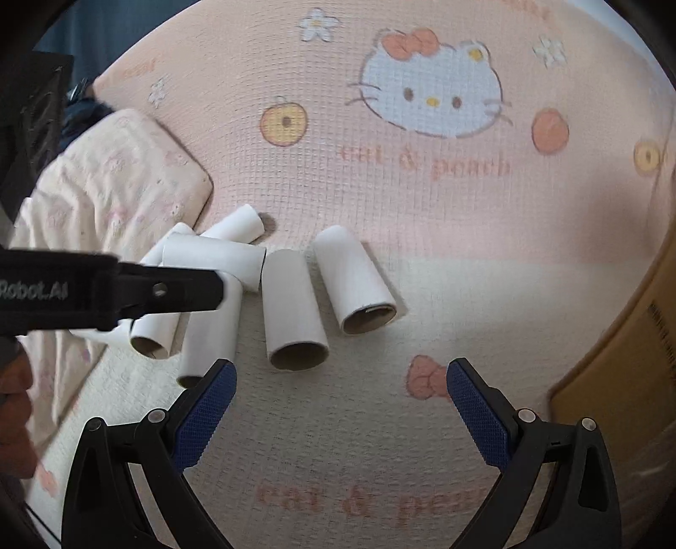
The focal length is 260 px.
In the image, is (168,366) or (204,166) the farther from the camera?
(204,166)

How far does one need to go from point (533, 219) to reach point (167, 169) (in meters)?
0.498

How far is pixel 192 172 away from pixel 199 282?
31.7 centimetres

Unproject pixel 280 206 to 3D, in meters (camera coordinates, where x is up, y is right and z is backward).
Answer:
(0.097, -0.074, -0.305)

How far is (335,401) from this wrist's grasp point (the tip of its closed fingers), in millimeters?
56

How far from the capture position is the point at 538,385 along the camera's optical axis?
0.147 metres

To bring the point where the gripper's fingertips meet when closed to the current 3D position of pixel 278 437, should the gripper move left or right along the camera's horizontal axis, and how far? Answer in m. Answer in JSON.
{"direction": "left", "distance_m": 0.042}

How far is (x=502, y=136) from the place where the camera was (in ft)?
0.750

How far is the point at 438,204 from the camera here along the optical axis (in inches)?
11.19

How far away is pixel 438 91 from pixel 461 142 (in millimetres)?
67

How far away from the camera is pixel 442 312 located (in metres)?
0.207

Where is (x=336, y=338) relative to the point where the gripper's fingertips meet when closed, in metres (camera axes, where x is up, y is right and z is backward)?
(-0.005, -0.004, -0.071)

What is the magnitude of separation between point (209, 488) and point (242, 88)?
1.387ft

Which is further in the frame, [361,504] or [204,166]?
[204,166]

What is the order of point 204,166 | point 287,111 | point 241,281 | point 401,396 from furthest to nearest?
point 204,166, point 287,111, point 241,281, point 401,396

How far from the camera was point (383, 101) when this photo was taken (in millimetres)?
243

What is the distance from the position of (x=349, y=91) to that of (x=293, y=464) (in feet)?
1.173

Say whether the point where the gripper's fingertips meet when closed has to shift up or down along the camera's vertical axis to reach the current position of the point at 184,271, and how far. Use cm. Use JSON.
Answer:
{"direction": "up", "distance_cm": 4.2}

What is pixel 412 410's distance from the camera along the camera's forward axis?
0.506 ft

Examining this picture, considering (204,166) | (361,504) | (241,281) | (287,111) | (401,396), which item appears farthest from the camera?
(204,166)

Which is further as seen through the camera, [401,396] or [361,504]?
[401,396]

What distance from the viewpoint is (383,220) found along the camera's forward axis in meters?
0.289

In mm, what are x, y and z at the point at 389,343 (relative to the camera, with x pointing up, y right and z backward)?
(-45, 37, -193)

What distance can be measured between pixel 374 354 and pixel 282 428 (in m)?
0.085

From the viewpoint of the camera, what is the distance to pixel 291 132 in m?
0.277

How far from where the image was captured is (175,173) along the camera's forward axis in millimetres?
295

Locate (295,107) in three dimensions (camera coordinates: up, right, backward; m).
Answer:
(0.215, -0.055, -0.261)
